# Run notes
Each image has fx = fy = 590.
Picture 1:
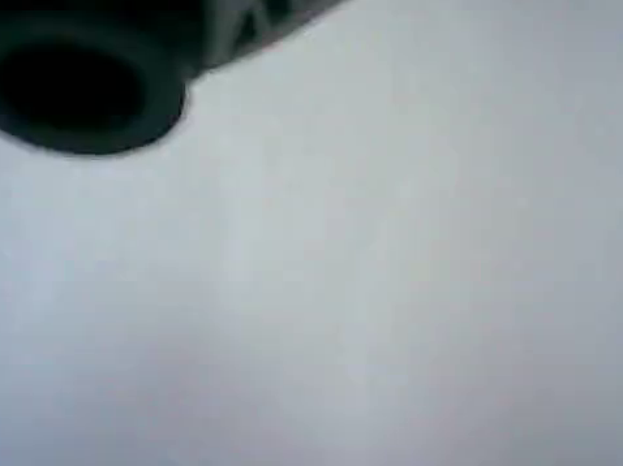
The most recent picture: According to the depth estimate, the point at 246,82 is eighteen centimetres from the camera.
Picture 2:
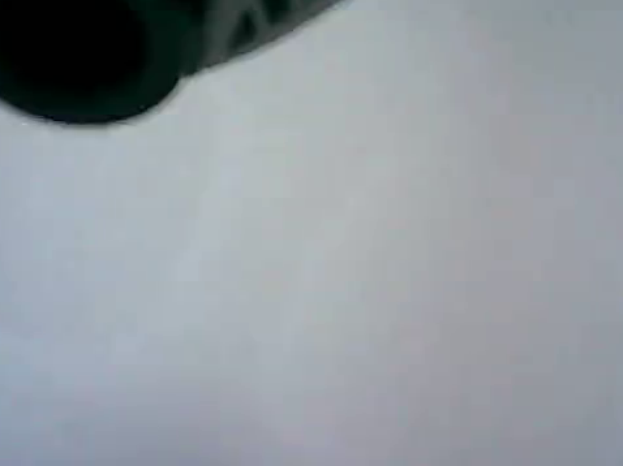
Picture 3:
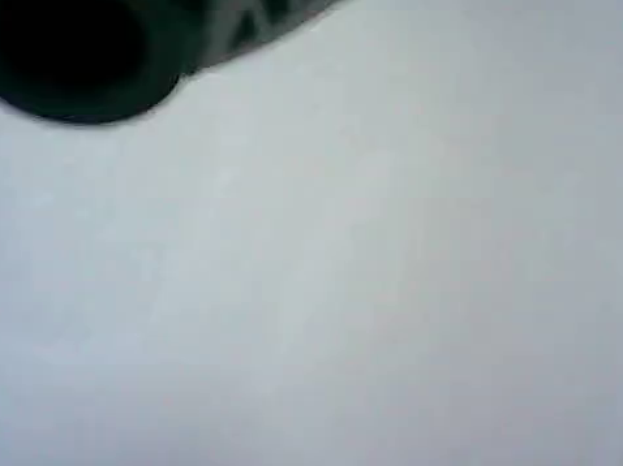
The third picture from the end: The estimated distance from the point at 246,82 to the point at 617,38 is eleven centimetres.
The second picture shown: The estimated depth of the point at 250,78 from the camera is twenty centimetres.
